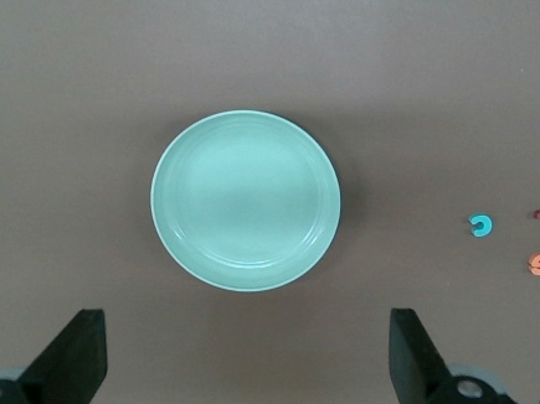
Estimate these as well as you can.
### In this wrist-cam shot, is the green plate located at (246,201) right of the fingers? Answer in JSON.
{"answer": false}

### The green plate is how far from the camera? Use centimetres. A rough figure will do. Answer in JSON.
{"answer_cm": 52}

